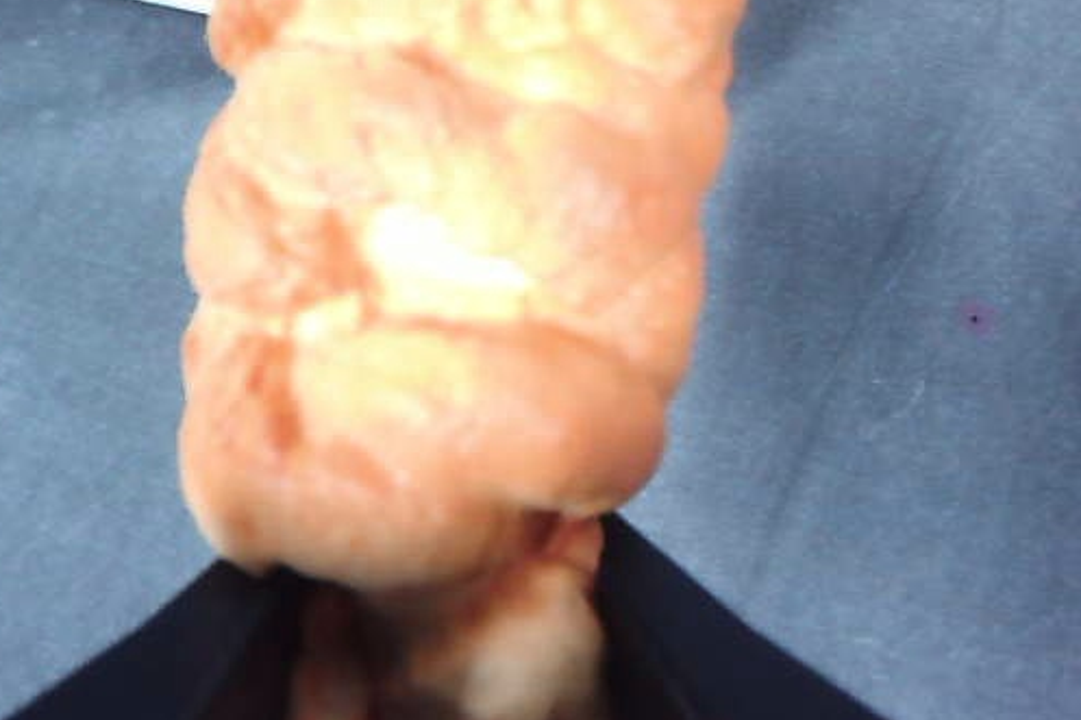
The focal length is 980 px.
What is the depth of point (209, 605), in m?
0.09
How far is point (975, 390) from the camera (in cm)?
27.7
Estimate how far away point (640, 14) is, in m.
0.09
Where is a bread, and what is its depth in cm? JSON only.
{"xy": [453, 214], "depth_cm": 8.3}
